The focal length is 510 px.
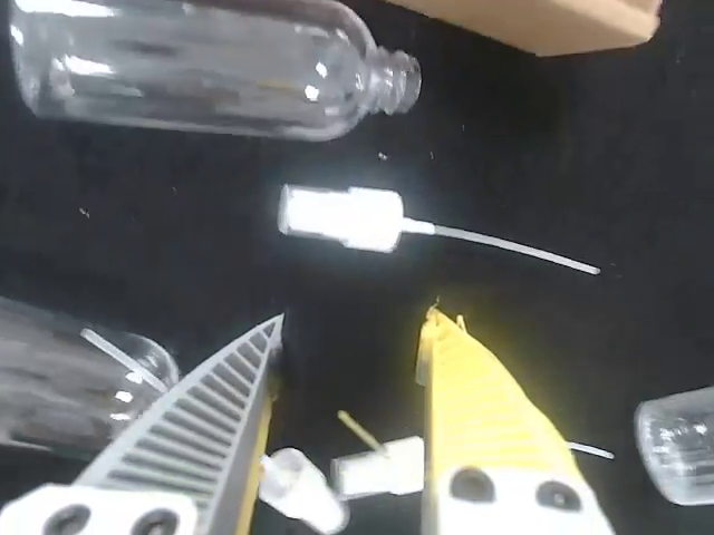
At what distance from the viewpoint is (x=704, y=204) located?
0.26 m

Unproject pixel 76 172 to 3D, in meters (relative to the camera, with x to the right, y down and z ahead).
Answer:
(-0.090, -0.031, 0.171)

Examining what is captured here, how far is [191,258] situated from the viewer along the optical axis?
0.19 meters

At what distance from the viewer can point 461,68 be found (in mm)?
205

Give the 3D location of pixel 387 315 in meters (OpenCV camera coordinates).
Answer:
(0.019, 0.023, 0.220)

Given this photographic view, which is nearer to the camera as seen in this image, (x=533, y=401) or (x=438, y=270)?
(x=438, y=270)

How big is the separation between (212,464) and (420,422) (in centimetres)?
16.6

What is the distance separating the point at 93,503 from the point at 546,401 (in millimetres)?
237

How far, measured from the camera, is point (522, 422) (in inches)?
3.68

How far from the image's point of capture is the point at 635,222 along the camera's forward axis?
0.823 feet

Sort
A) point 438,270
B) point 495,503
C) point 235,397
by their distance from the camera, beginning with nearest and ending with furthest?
point 495,503 → point 235,397 → point 438,270

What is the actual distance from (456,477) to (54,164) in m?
0.16

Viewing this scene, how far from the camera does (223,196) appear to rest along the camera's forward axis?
0.19 m

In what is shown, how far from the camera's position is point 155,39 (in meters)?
0.14

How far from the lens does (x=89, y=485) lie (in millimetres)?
76

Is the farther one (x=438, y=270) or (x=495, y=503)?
(x=438, y=270)

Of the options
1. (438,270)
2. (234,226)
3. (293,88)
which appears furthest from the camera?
(438,270)

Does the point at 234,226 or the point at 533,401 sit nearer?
the point at 234,226

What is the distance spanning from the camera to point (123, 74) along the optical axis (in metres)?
0.14

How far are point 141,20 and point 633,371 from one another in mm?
279

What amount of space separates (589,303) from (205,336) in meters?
0.18

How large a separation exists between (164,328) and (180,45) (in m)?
0.10

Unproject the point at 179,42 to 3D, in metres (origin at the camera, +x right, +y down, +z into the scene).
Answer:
(-0.047, -0.062, 0.144)
